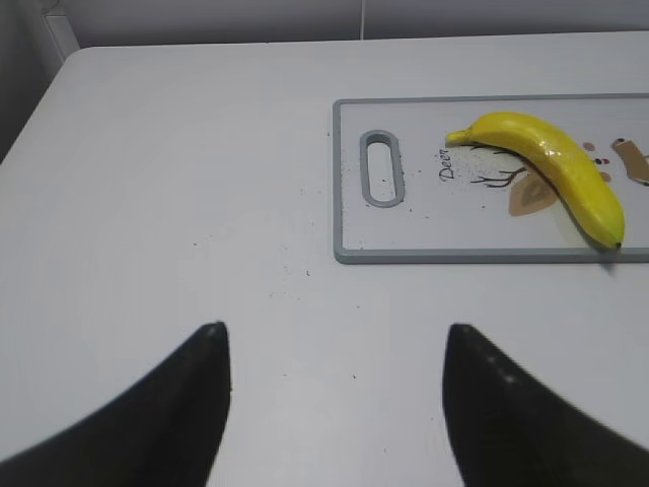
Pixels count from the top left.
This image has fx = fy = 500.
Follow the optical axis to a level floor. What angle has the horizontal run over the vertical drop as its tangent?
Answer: 39°
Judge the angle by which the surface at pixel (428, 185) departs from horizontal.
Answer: 1°
